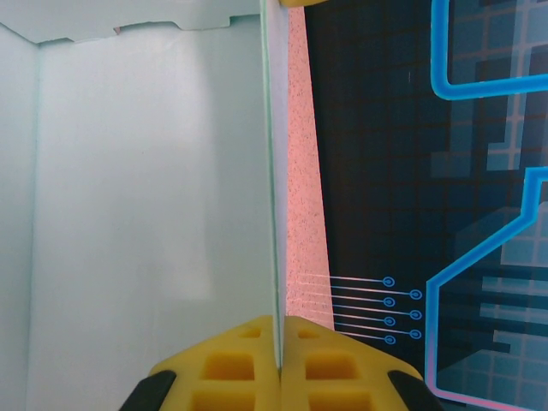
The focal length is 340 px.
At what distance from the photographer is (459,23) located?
379mm

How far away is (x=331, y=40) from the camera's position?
0.44 meters

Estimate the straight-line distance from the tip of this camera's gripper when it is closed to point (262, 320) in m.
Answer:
0.01

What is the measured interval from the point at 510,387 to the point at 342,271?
11.88 inches

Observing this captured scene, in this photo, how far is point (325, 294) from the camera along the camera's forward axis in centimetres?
50.8

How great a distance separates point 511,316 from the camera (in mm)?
468

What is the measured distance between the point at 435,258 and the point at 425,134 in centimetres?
17.9

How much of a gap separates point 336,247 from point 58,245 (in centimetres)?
45.1

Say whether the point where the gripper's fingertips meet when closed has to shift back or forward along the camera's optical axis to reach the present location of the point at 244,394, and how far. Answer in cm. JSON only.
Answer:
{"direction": "back", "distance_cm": 3.4}

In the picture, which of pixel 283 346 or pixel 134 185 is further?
pixel 134 185

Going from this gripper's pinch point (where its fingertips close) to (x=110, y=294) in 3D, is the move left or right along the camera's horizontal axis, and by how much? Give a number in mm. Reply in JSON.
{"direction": "left", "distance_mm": 64}

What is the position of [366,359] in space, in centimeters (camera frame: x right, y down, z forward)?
(1.8, 3.0, 6.8)

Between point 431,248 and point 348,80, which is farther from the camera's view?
point 431,248

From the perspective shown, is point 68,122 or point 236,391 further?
point 68,122

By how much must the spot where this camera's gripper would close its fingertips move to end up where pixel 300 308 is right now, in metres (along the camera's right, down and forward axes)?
(0.030, 0.087, 0.315)

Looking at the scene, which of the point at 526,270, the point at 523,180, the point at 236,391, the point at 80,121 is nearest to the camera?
the point at 236,391

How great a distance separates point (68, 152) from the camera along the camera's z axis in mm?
121

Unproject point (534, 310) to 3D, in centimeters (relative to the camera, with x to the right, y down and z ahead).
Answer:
(35.5, 13.9, 45.4)

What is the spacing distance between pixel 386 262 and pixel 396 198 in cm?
10.4

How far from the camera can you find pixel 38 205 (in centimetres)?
12.4

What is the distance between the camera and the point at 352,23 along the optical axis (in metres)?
0.42

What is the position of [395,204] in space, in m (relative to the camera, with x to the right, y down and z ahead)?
(0.171, -0.007, 0.478)

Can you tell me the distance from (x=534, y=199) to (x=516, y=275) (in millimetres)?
109

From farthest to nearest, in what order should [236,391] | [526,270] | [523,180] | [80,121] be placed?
[526,270], [523,180], [80,121], [236,391]

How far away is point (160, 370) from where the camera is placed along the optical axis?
6.5 cm

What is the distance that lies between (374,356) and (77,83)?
127 millimetres

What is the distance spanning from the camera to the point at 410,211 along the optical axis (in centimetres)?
47.3
